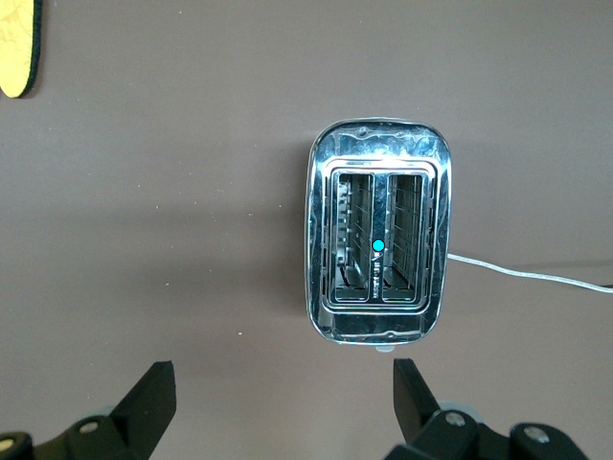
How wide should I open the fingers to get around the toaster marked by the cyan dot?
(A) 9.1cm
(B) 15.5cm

(B)

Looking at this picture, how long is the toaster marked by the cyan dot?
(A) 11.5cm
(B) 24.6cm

(B)

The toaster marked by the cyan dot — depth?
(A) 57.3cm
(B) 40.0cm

(B)

